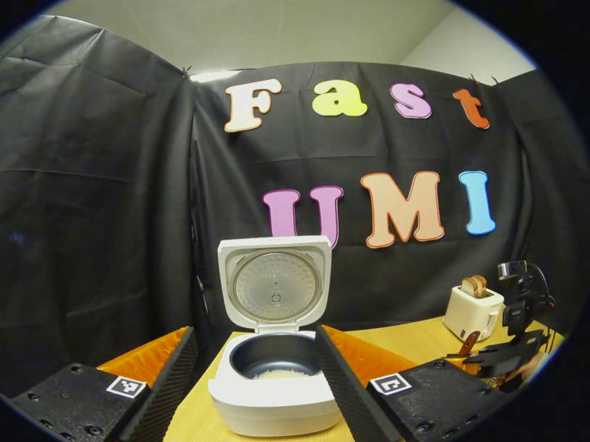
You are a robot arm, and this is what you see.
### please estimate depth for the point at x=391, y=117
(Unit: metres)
The camera is 0.769 metres from the point at x=391, y=117.

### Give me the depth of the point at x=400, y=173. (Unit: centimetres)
It's roughly 76.7 centimetres from the lens.

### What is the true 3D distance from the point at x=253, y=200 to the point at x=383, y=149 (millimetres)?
They're about 542 millimetres apart.

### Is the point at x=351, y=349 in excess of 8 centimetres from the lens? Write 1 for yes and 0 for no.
1

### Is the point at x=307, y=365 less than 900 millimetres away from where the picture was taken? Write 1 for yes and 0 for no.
1

